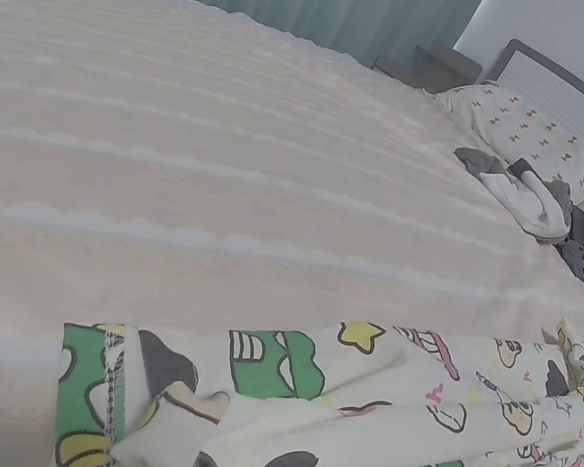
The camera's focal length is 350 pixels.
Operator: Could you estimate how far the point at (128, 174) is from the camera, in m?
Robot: Around 0.199 m.
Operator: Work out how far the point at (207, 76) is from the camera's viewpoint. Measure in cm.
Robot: It's about 40.8 cm away.
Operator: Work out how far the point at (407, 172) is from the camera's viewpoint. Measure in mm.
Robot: I'd estimate 466 mm.
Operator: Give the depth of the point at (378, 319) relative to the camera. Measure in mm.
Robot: It's about 213 mm away.
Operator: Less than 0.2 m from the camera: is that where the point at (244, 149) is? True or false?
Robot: False
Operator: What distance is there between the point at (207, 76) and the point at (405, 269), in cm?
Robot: They're about 31.7 cm apart.
